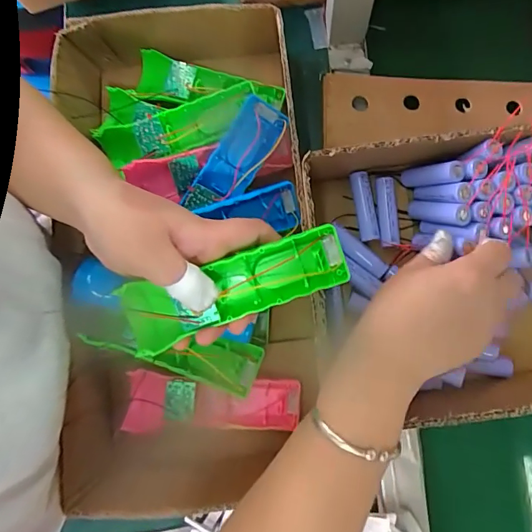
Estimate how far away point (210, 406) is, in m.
0.370
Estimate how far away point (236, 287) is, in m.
0.279
